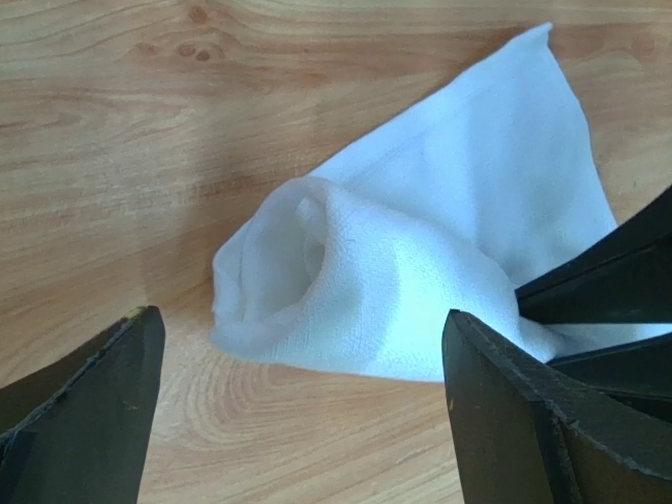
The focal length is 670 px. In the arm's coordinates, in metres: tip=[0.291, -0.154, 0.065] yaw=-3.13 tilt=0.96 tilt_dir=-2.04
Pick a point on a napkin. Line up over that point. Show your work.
Napkin: pixel (382, 269)
Where the gripper would land: (195, 296)
Error right in the image ~ 0.034 m
Error up in the image ~ 0.011 m
Image right, in the arm's axes = (cos(yaw), sin(yaw)) = (cos(-3.13), sin(-3.13)) = (-1.000, -0.012)
Image up, in the arm's axes = (-sin(yaw), cos(yaw)) = (0.012, -1.000)
Move = error right * image right + error up * image up = 0.034 * (-1.000, -0.012) + 0.011 * (0.012, -1.000) = (-0.034, -0.011) m
New position = tip + move = (0.291, -0.154) + (-0.034, -0.011) = (0.257, -0.165) m
Distance to move = sqrt((-0.034)**2 + (-0.011)**2) = 0.036 m
Lined up already (within 0.02 m)? 0.036 >= 0.02, so no
